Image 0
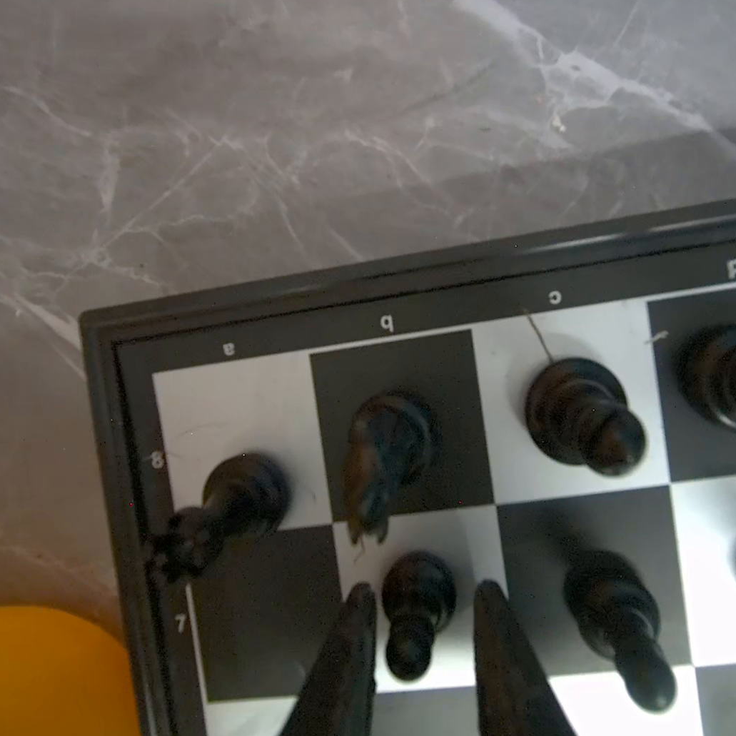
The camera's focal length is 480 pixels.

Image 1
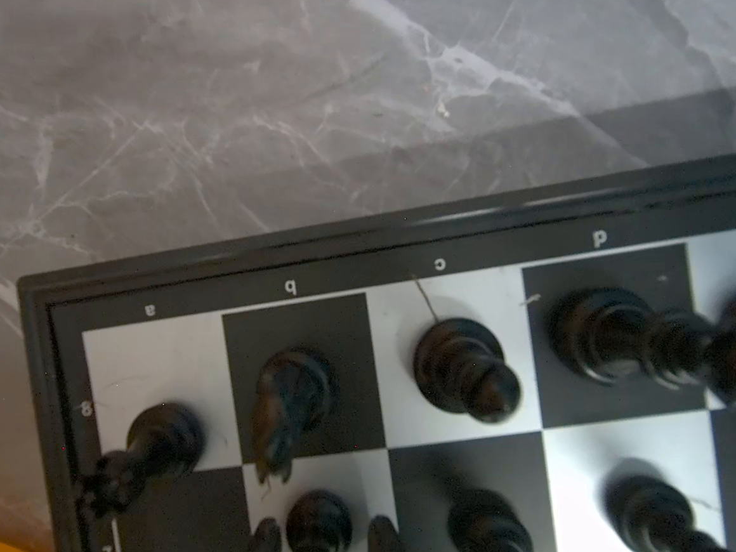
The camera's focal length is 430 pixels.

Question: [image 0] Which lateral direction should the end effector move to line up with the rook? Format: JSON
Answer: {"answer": "left"}

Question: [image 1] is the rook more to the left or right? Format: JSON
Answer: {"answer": "left"}

